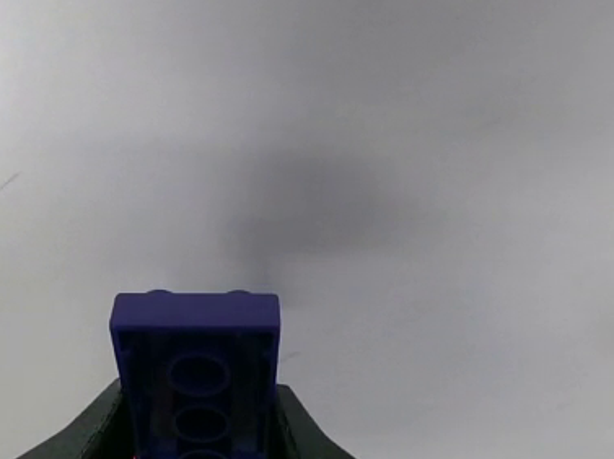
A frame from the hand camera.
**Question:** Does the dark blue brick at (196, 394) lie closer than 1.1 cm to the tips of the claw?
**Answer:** no

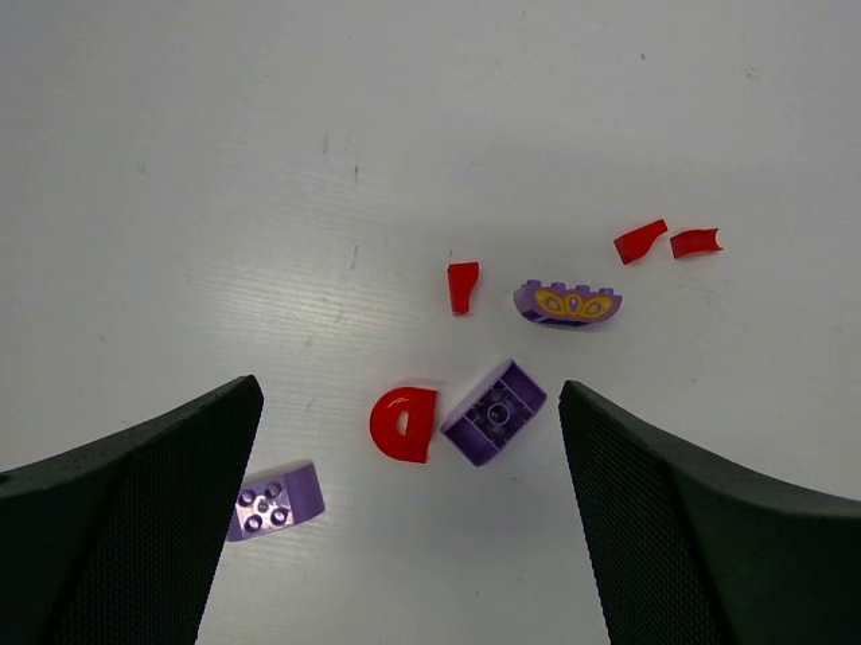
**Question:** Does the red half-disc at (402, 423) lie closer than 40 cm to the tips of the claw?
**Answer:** yes

